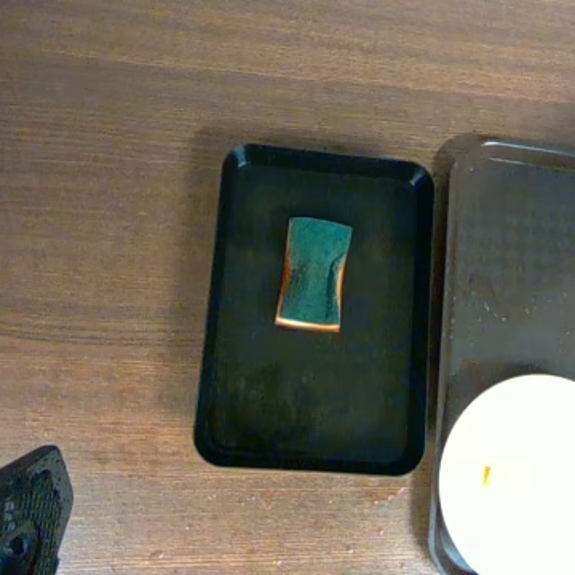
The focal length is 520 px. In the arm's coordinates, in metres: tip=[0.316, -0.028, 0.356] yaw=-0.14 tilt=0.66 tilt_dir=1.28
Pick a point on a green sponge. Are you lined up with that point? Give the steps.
Green sponge: pixel (318, 237)
Spot straight below the gripper: (280, 406)
Error right in the image ≈ 0.029 m
Error up in the image ≈ 0.145 m
Image right, in the arm's axes = (cos(yaw), sin(yaw)) = (cos(-0.14), sin(-0.14)) = (0.990, -0.140)
Image up, in the arm's axes = (-sin(yaw), cos(yaw)) = (0.140, 0.990)
Move = error right · image right + error up · image up = 0.029 · (0.990, -0.140) + 0.145 · (0.140, 0.990) = (0.049, 0.139) m
Target = tip + move = (0.316, -0.028) + (0.049, 0.139) = (0.365, 0.111) m
Distance to move = √(0.049² + 0.139²) = 0.147 m
Lined up (within 0.02 m)? 0.147 ≥ 0.02, so no
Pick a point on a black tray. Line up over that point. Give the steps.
Black tray: pixel (312, 404)
Spot straight below the gripper: (280, 406)
Error right in the image ≈ 0.029 m
Error up in the image ≈ 0.002 m
Image right, in the arm's axes = (cos(yaw), sin(yaw)) = (cos(-0.14), sin(-0.14)) = (0.990, -0.140)
Image up, in the arm's axes = (-sin(yaw), cos(yaw)) = (0.140, 0.990)
Move = error right · image right + error up · image up = 0.029 · (0.990, -0.140) + 0.002 · (0.140, 0.990) = (0.029, -0.002) m
Target = tip + move = (0.316, -0.028) + (0.029, -0.002) = (0.345, -0.030) m
Distance to move = √(0.029² + (-0.002)²) = 0.029 m
Lined up before moving (within 0.02 m)? 0.029 ≥ 0.02, so no
